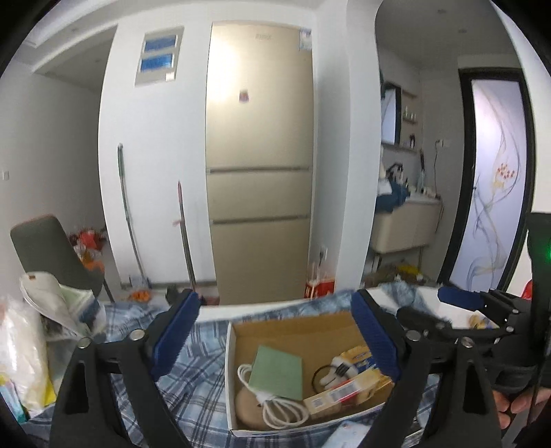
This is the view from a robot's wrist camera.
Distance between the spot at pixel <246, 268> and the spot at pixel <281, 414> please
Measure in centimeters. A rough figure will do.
97 centimeters
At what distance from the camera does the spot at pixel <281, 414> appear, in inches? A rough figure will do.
7 inches
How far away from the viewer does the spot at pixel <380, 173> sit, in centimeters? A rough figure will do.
123 centimeters
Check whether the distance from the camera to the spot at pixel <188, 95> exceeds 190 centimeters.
no
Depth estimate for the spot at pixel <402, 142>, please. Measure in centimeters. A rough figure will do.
162 centimeters
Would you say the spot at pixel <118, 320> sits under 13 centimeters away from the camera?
no
